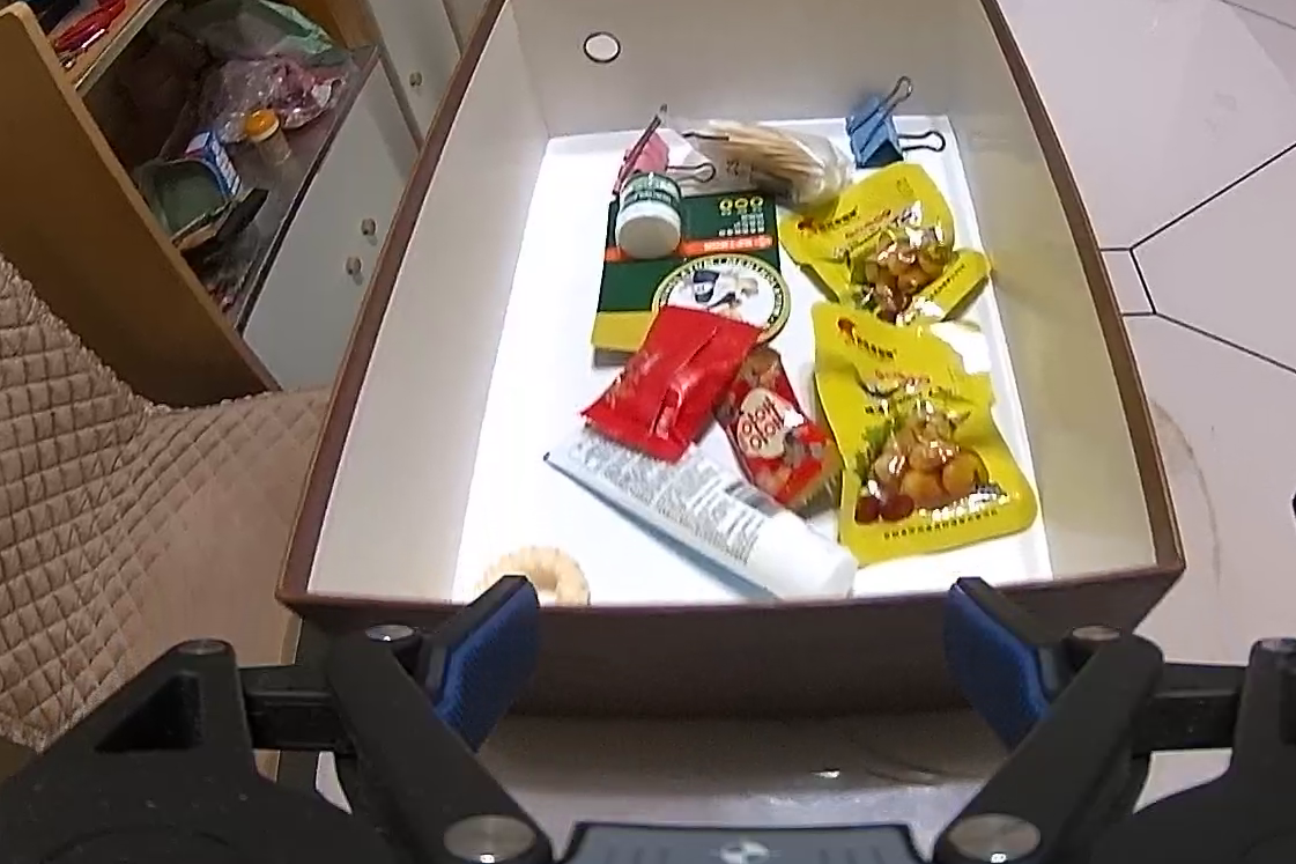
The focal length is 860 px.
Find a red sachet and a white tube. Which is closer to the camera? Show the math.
Red sachet: pixel (673, 376), depth ≈ 35.4 cm
White tube: pixel (713, 515), depth ≈ 31.6 cm
Compare the depths: 31.6 < 35.4
Closer to the camera: white tube
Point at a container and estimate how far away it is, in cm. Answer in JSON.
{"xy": [1095, 295], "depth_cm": 25.5}
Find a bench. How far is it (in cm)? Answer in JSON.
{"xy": [1280, 133], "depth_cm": 46.9}
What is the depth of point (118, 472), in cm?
76.2
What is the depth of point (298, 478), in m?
0.746
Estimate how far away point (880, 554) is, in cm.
32.3
